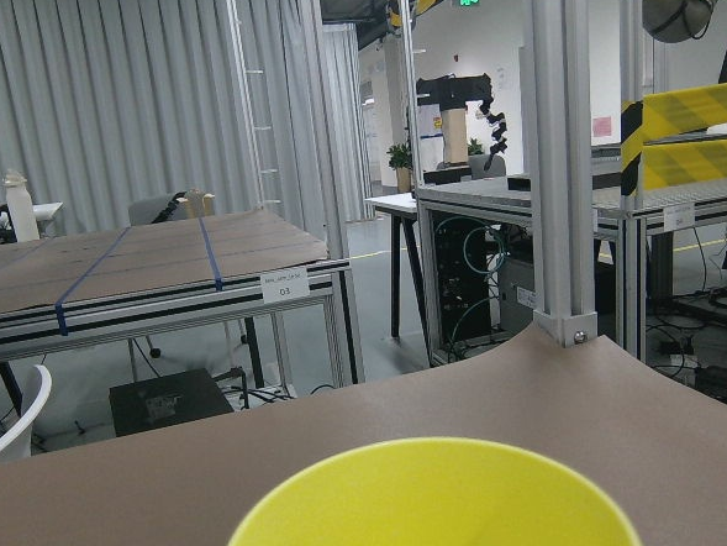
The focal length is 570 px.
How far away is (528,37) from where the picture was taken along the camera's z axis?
37.5cm

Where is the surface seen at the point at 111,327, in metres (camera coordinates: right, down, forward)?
(-0.401, 0.088, 0.911)

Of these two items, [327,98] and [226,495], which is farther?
[327,98]

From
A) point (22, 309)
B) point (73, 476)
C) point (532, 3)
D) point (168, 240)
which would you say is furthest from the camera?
point (168, 240)

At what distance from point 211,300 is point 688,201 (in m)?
0.994

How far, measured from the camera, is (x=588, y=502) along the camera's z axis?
0.406 ft

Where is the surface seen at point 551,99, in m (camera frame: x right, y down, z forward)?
(0.121, -0.112, 0.371)

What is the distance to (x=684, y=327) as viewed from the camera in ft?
7.880

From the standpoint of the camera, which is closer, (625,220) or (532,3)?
(532,3)

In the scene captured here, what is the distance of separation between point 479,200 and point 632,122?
25.55 inches

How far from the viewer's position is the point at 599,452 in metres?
0.287

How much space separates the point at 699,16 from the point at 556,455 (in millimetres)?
1598

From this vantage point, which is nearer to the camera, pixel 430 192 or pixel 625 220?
pixel 625 220

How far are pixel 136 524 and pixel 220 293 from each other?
68.6cm

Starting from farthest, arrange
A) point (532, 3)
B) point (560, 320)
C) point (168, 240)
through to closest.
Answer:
point (168, 240) → point (560, 320) → point (532, 3)

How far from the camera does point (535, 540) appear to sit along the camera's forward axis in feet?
0.444

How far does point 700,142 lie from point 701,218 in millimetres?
161

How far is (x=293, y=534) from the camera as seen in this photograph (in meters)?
0.131

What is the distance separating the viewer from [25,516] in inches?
11.35

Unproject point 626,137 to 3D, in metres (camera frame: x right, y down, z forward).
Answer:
(0.528, -0.271, 1.154)

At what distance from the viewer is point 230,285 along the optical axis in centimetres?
95.1

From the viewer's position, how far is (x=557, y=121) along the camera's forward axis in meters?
0.374

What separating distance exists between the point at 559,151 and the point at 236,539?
0.334m
